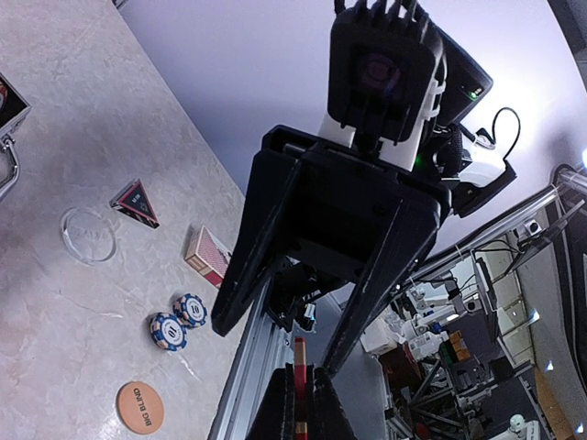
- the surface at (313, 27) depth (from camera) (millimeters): 614
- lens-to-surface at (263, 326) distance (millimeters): 488
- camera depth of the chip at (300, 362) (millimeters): 91
